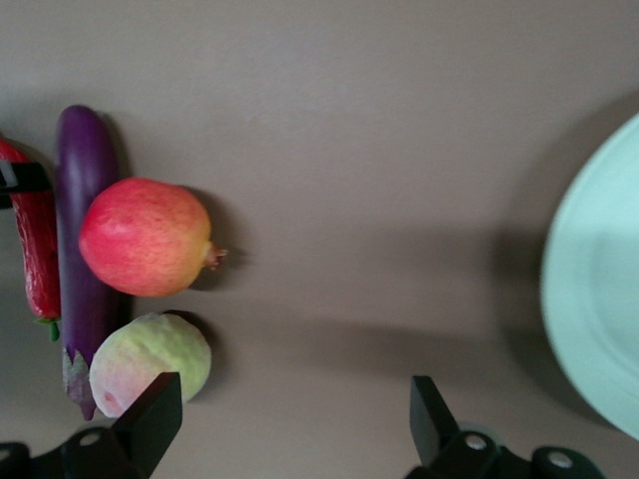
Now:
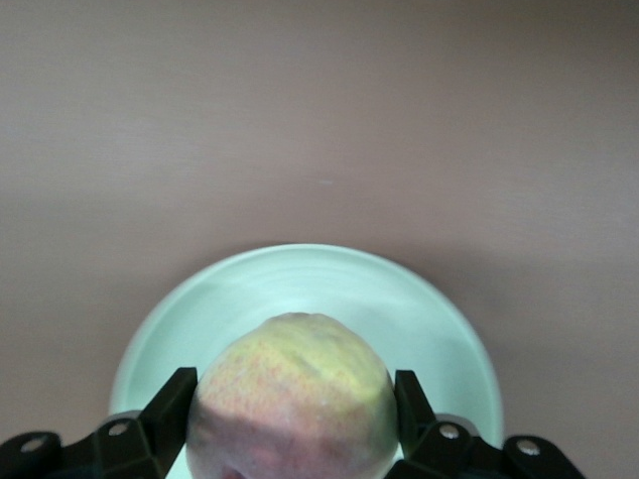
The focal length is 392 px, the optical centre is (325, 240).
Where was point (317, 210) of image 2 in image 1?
out of view
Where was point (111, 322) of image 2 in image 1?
[497, 175]
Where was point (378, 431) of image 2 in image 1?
moved
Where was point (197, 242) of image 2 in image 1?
[605, 77]
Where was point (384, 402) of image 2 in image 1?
moved
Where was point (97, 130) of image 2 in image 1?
out of view
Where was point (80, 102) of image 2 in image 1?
out of view
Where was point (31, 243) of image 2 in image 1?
[414, 98]
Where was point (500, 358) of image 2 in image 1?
out of view
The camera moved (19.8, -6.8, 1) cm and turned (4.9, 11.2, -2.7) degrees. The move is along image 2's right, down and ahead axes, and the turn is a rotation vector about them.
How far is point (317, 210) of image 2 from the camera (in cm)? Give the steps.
In image 1: out of view, so can't triangulate
Depth by eye ~ 24.2 cm
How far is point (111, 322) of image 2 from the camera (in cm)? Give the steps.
In image 1: (497, 175)
Lens distortion: small
Without the rotation = (497, 175) rotated by (-4.9, -11.2, 2.7) degrees = (413, 218)
Disparity in x = 413 - 111 = 302 px
Pixels from centre = 413 - 325 = 88 px
Depth = (focal length * move right - pixels from centre * move ahead) / disparity = (392 * 19.8 - 88 * 1) / 302 = (7761.6 - 88) / 302 = 7673.6 / 302 = 25.4 cm
